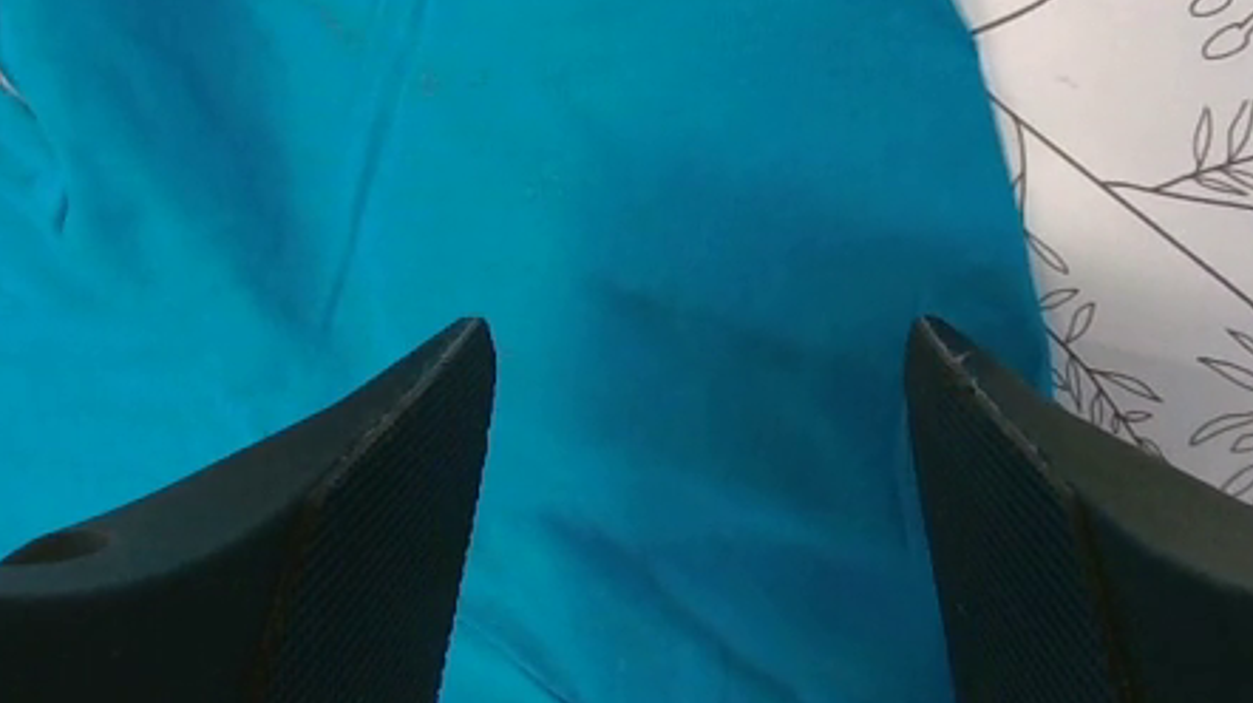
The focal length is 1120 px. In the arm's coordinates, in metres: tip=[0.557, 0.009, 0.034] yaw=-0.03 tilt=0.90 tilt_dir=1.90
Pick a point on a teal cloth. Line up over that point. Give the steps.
Teal cloth: pixel (557, 32)
Going straight down, the gripper lands at: (748, 322)
Error right in the picture ≈ -0.031 m
Error up in the picture ≈ 0.044 m
Picture right, in the arm's axes = (cos(yaw), sin(yaw)) = (cos(-0.03), sin(-0.03)) = (1.000, -0.030)
Picture up, in the arm's axes = (-sin(yaw), cos(yaw)) = (0.030, 1.000)
Move = error right × picture right + error up × picture up = -0.031 × (1.000, -0.030) + 0.044 × (0.030, 1.000) = (-0.030, 0.045) m
Goal = tip + move = (0.557, 0.009) + (-0.030, 0.045) = (0.527, 0.054) m
Length of the move = √((-0.030)² + 0.045²) = 0.054 m
Lined up before moving (within 0.02 m)? 0.054 ≥ 0.02, so no
